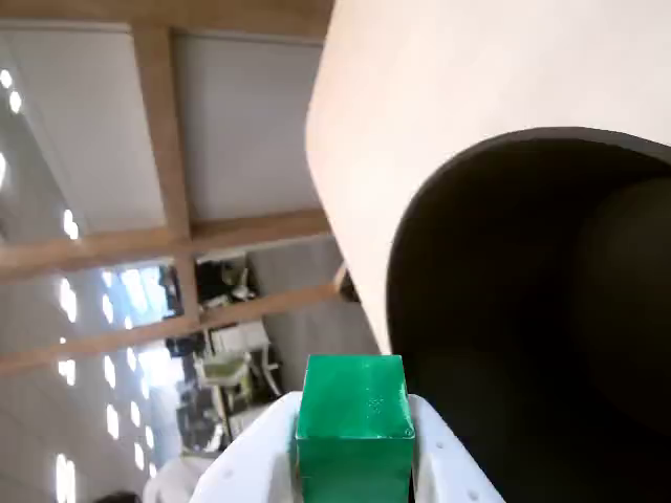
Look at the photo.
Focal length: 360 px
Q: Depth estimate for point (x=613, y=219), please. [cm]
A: 15.1 cm.
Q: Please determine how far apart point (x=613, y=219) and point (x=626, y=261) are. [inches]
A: 0.7 in.
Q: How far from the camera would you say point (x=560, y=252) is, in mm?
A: 166 mm.
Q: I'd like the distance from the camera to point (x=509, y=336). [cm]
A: 17.4 cm.
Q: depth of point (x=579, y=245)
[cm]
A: 16.4 cm.
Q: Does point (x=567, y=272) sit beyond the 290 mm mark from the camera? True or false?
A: False.
